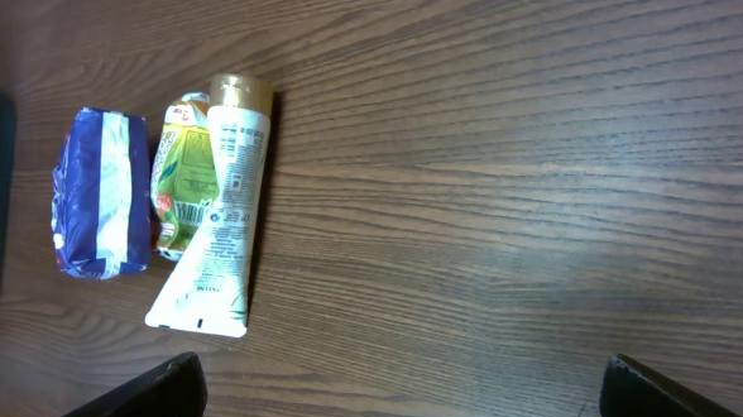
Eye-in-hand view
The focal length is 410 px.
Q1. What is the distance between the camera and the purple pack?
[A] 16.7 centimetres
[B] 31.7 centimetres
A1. [B] 31.7 centimetres

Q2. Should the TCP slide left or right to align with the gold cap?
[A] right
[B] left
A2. [B] left

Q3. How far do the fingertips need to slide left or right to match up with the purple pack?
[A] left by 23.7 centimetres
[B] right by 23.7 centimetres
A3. [A] left by 23.7 centimetres

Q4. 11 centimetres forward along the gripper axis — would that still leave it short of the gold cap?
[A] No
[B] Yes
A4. [B] Yes

